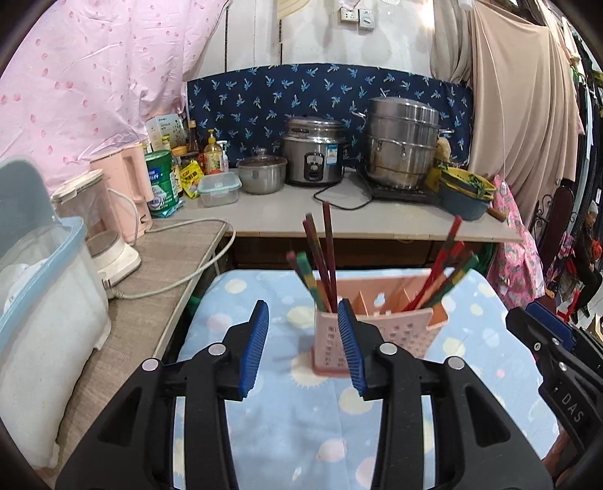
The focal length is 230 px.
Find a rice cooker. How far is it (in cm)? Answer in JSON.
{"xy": [314, 150], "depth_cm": 78.0}
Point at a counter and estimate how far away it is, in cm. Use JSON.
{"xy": [377, 222], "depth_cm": 64.7}
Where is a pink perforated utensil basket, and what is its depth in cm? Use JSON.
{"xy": [392, 332], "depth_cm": 24.6}
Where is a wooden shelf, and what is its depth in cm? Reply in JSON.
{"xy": [150, 271], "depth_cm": 40.4}
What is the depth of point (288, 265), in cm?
80.5
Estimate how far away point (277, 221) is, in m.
0.647
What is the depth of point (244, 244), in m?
0.744
